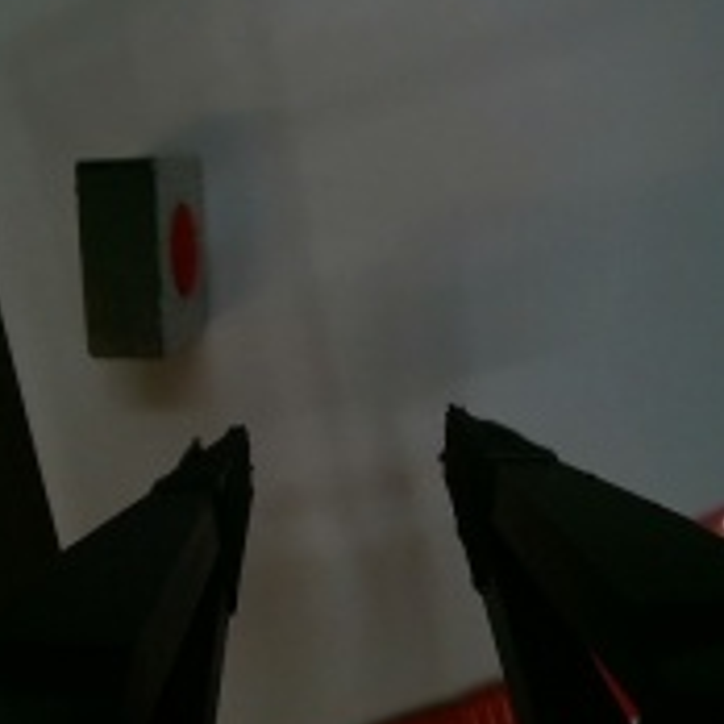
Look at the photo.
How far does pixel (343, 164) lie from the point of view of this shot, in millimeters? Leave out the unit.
183
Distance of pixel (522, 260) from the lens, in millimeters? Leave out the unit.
186
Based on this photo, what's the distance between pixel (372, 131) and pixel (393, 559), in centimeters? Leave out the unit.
9.7
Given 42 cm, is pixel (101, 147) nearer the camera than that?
Yes.
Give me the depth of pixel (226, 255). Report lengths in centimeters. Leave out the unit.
19.2
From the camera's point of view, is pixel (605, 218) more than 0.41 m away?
No.
